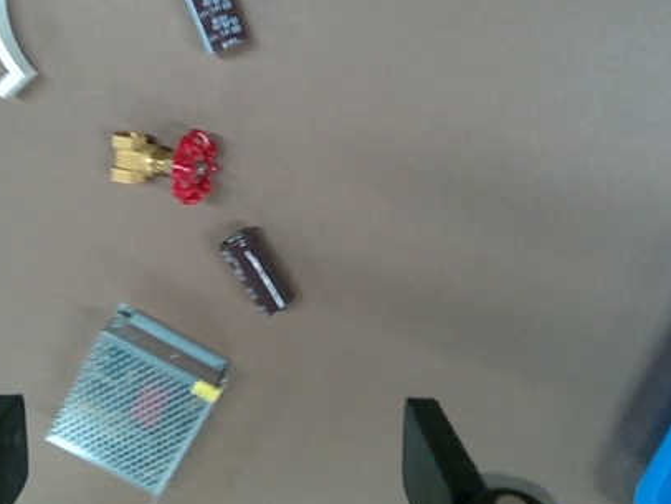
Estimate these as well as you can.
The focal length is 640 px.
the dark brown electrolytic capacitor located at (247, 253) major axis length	0.065 metres.
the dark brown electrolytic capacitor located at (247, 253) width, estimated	0.029 metres.
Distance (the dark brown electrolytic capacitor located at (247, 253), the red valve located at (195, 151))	0.086 metres.
